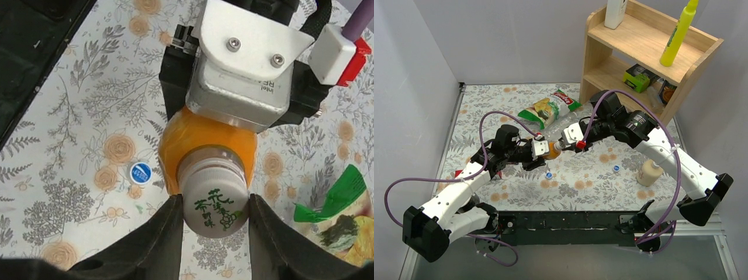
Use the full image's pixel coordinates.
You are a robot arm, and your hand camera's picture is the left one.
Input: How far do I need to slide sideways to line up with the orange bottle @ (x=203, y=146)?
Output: 0.7 cm to the left.
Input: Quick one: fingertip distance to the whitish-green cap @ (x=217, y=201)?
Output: 0.7 cm.
